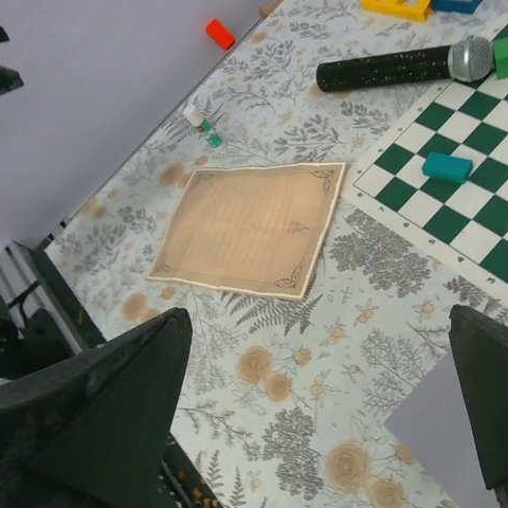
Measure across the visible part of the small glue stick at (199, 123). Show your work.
Physical size ~ 7.2 cm
Endpoints: (185, 107), (219, 144)
Size in the image = sqrt((219 - 185)**2 + (144 - 107)**2) = 50 px
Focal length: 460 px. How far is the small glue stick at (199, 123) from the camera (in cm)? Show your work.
Distance = focal length * physical size / size in the image = 460 * 7.2 / 50 = 66.2 cm
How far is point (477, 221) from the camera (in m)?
0.468
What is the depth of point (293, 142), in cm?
63.4
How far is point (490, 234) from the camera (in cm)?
45.5
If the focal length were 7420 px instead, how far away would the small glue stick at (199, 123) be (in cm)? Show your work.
Distance = focal length * physical size / size in the image = 7420 * 7.2 / 50 = 1068.5 cm
